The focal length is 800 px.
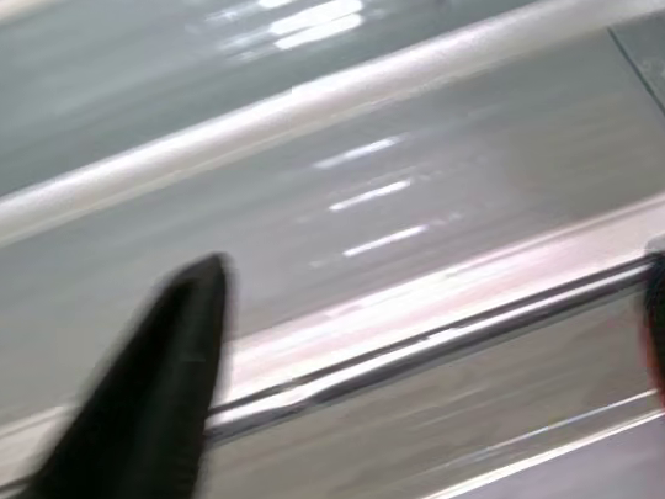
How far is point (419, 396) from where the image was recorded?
364mm

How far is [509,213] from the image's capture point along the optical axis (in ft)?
1.13

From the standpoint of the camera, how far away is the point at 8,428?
1.137 ft

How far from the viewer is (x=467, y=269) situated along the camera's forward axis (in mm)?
342

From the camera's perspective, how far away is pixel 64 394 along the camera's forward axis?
345 millimetres

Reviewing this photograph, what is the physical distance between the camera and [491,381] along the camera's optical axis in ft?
1.18

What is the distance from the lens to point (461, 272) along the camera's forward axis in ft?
1.12

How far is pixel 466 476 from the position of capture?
0.34 m

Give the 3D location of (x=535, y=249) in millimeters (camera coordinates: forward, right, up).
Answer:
(342, 87, 0)

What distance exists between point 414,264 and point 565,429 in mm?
97

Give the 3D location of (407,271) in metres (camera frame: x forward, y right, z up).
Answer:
(0.343, 0.032, -0.009)

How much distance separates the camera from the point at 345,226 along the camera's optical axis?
348mm

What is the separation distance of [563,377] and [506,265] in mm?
59

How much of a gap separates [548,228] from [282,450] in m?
0.15

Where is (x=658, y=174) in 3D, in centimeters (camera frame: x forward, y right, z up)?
(33.8, 13.8, 3.2)
